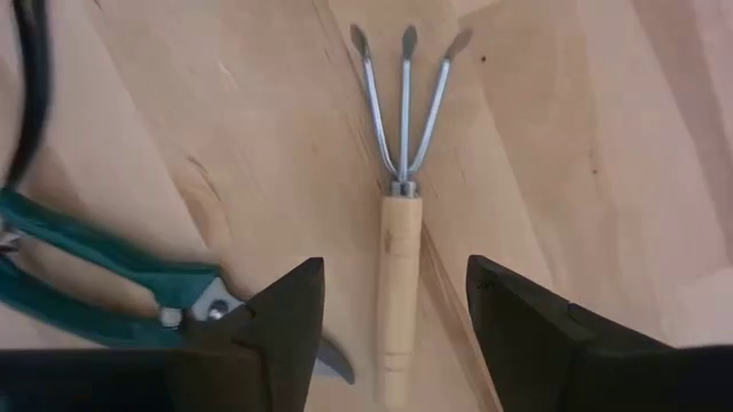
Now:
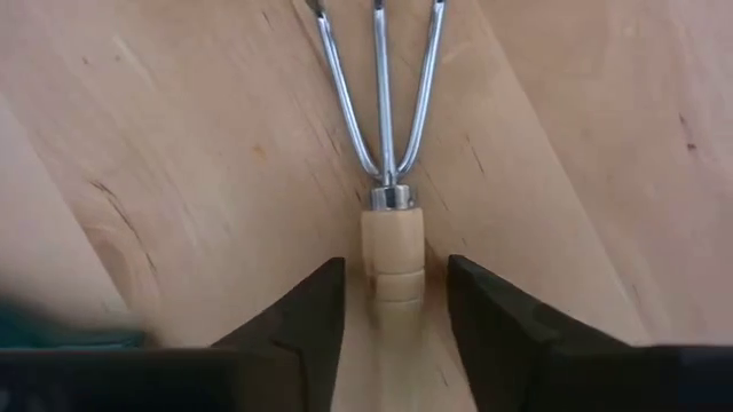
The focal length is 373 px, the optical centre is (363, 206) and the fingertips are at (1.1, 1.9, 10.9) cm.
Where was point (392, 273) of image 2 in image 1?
[401, 239]
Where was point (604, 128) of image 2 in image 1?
[542, 155]
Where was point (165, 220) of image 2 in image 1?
[240, 188]
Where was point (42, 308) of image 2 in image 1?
[153, 245]
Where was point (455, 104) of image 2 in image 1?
[450, 129]
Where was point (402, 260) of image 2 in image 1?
[408, 231]
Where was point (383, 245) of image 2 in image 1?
[396, 220]
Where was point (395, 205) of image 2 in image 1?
[406, 194]
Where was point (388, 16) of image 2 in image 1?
[412, 64]
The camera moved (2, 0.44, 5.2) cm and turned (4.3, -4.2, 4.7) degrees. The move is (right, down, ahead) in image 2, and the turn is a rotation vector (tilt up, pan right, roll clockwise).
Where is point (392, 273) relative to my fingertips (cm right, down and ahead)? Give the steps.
In image 1: (401, 239)
Lens distortion: small
Without the rotation = (401, 239) rotated by (-4.3, 4.2, -4.7) degrees = (433, 263)
Shift in x = 433 - 392 = 41 px
Pixels from centre = 433 - 363 = 70 px
Depth = (focal length × move right - pixels from centre × move ahead) / shift = (373 × 2 - 70 × 5.2) / 41 = (746 - 364) / 41 = 382 / 41 = 9.3 cm
Right of the camera = (x - centre x) × depth / focal length = (392 - 363) × 9.3 / 373 = 0.7 cm
Down from the camera = (y - centre y) × depth / focal length = (273 - 206) × 9.3 / 373 = 1.7 cm
Offset = (right, down, depth) - fingertips = (0.7, 1.7, 9.3) - (1.1, 1.9, 10.9) = (-0.4, -0.2, -1.6) cm
Is that point where the fingertips would close? yes
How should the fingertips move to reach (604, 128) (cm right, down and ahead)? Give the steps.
In image 1: (542, 155)
Lens distortion: small
Without the rotation = (542, 155) rotated by (-4.3, 4.2, -4.7) degrees = (571, 166)
Shift in y = 166 - 128 = 38 px
Pixels from centre = 166 - 206 = -40 px
Depth = (focal length × move down - pixels from centre × move ahead) / shift = (373 × 0.44 - (-40) × 5.2) / 38 = (164.12 - (-208)) / 38 = 372.12 / 38 = 9.8 cm
Right of the camera = (x - centre x) × depth / focal length = (604 - 363) × 9.8 / 373 = 6.3 cm
Down from the camera = (y - centre y) × depth / focal length = (128 - 206) × 9.8 / 373 = -2.0 cm
Offset = (right, down, depth) - fingertips = (6.3, -2.0, 9.8) - (1.1, 1.9, 10.9) = (5.2, -3.9, -1.1) cm
Is that point where the fingertips would close? no
